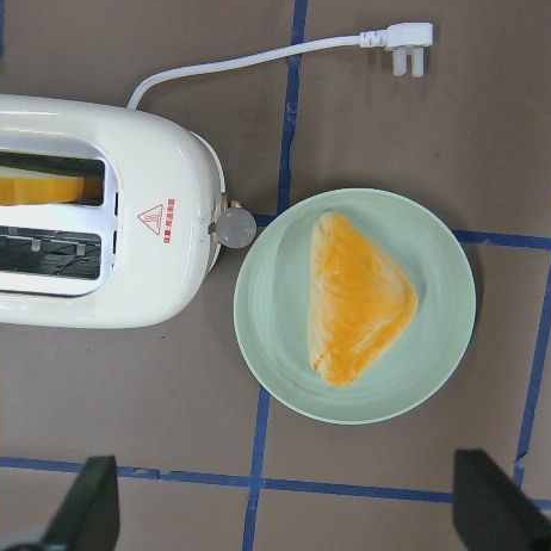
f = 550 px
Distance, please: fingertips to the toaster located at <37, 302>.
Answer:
208 mm.
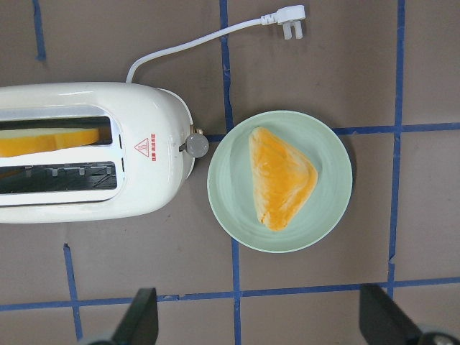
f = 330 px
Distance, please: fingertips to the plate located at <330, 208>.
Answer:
342 mm.
